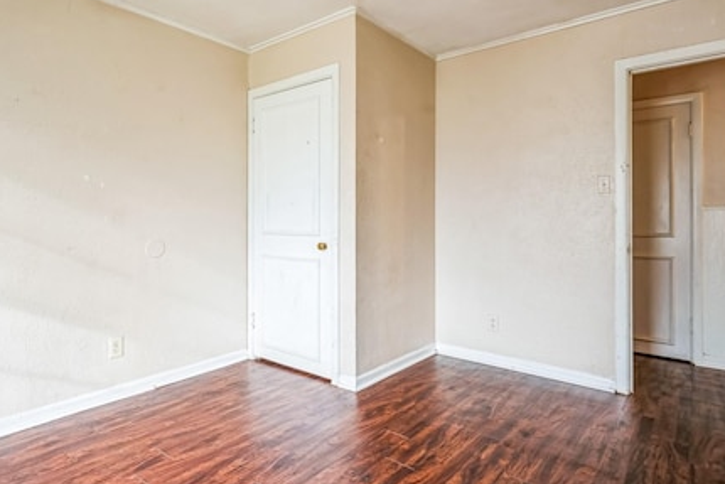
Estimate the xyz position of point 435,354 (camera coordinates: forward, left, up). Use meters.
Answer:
(3.63, -0.58, -0.90)

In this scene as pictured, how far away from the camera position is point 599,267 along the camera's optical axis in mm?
2953

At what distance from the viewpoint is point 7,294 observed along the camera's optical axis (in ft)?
7.35

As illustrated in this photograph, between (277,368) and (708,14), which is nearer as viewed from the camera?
(708,14)

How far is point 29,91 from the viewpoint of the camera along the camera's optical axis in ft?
7.44

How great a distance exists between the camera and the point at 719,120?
130 inches

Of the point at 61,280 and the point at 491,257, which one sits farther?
the point at 491,257

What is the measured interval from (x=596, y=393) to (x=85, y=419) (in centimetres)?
302

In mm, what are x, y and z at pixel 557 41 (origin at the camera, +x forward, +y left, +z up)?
(3034, -1319, 1369)

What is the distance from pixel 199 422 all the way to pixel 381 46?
103 inches

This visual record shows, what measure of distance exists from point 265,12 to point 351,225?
1465 millimetres

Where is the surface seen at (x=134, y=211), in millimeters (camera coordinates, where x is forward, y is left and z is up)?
(2733, 1429, 193)

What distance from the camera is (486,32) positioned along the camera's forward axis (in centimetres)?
314

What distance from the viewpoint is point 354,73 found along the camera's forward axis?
9.20ft

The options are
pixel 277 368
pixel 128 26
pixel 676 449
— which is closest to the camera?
pixel 676 449

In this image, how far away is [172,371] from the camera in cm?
297

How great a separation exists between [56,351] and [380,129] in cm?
236

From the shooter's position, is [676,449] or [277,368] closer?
[676,449]

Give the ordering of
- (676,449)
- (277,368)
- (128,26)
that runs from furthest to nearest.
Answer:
(277,368) > (128,26) > (676,449)

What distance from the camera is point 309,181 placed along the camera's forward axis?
3074mm

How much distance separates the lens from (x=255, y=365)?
3354mm

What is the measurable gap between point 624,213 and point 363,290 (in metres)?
1.70

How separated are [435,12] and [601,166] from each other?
1.45m
